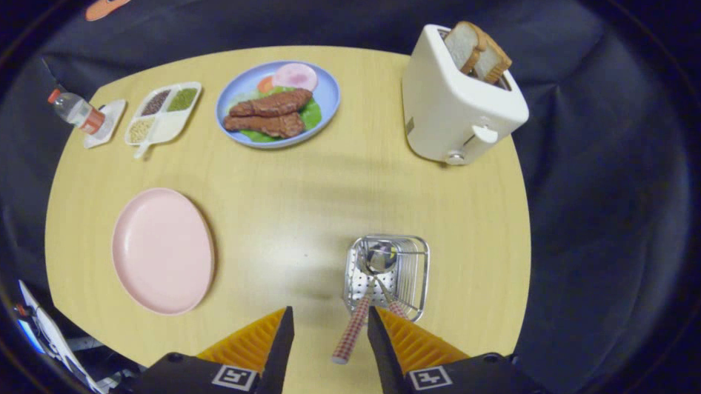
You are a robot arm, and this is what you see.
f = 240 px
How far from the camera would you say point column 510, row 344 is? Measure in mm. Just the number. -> 278
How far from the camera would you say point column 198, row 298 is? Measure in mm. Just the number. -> 246
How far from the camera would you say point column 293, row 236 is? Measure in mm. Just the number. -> 313
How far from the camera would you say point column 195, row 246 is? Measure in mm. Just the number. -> 282
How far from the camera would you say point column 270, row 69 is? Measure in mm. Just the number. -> 365
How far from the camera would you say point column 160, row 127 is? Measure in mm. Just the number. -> 313
